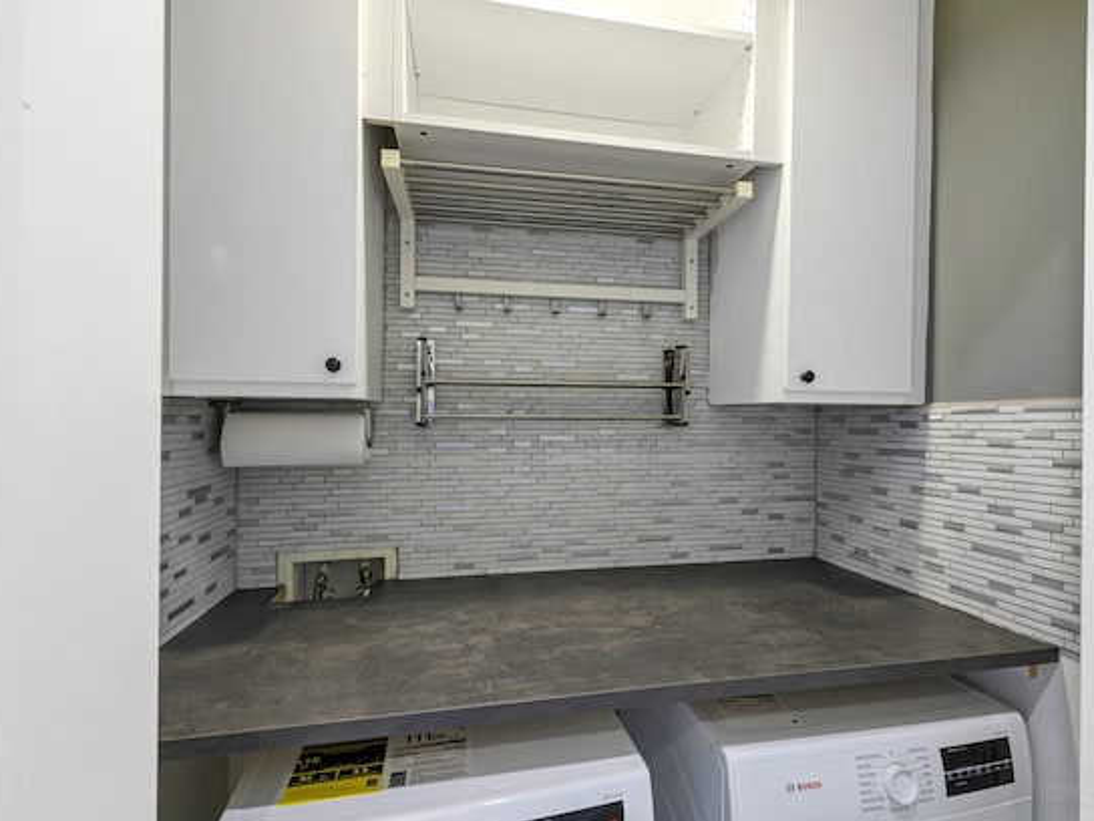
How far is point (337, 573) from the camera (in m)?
1.531
